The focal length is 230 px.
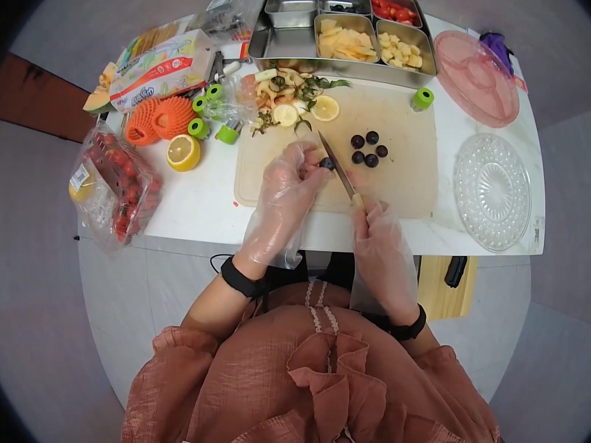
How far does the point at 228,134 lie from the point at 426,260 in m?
0.63

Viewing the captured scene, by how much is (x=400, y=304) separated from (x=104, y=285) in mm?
1518

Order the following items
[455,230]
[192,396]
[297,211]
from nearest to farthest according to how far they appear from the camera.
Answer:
[192,396], [297,211], [455,230]

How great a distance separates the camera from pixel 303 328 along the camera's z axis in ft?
0.84

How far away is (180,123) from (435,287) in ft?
2.59

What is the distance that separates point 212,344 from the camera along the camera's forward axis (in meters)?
0.26

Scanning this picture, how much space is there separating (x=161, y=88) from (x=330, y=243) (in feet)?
1.36

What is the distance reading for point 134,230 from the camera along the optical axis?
34.9 centimetres

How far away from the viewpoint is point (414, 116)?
323 millimetres

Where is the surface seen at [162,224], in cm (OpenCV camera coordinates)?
(-25.6, 0.6, 38.4)

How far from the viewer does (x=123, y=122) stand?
1.197 ft

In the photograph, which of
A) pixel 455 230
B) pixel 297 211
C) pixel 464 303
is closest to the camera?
pixel 297 211

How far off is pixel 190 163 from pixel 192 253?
0.89 metres

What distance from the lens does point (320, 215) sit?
0.35 m

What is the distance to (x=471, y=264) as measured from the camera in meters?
0.59

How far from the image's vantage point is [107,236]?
288mm

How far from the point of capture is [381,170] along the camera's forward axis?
0.33 m

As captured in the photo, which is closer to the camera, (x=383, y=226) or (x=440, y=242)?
(x=383, y=226)

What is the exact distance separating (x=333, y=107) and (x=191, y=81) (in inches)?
9.93

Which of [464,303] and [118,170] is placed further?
[464,303]

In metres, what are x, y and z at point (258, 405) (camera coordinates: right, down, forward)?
(-0.037, 0.164, 0.153)

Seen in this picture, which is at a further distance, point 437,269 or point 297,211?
point 437,269

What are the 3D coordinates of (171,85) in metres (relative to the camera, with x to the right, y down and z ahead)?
(-0.227, -0.243, 0.310)
